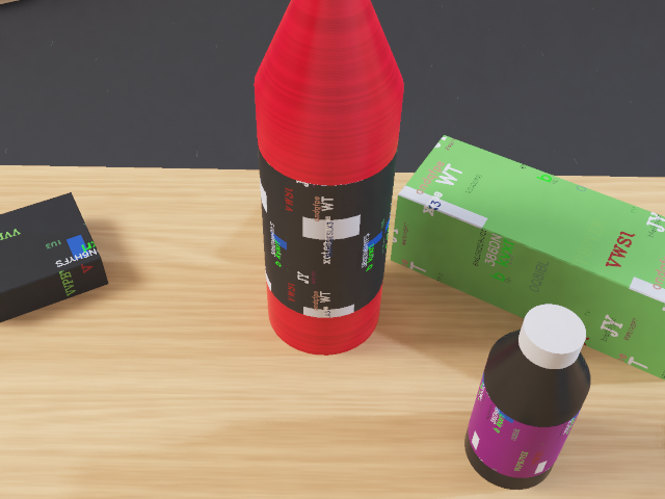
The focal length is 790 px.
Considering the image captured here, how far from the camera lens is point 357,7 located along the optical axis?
14.10 inches

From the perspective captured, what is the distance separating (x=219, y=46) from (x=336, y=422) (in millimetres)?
1505

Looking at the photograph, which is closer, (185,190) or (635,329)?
(635,329)

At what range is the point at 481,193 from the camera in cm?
52.3

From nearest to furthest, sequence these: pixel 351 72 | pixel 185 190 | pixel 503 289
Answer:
pixel 351 72
pixel 503 289
pixel 185 190

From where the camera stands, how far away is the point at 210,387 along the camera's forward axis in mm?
495

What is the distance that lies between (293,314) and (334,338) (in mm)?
32

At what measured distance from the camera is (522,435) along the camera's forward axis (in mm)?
410

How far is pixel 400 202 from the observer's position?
525 millimetres

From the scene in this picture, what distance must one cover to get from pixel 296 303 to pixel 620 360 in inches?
8.50

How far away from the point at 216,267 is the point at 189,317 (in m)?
0.05

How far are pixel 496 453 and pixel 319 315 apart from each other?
13.1 centimetres

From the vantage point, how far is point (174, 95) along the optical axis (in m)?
1.71

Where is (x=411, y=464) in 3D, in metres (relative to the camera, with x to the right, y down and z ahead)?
(0.047, 0.126, 0.463)

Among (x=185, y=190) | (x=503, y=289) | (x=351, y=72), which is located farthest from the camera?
(x=185, y=190)

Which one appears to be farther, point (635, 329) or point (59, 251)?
point (59, 251)

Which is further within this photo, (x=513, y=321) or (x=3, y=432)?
(x=513, y=321)

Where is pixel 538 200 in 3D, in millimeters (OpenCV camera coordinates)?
(136, -32, 521)

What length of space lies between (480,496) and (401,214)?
187 mm

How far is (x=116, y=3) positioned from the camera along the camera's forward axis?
77.16 inches

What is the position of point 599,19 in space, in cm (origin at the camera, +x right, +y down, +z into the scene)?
(66.1, -57.1, 196.2)

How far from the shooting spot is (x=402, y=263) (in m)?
0.56

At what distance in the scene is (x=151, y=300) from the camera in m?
0.54
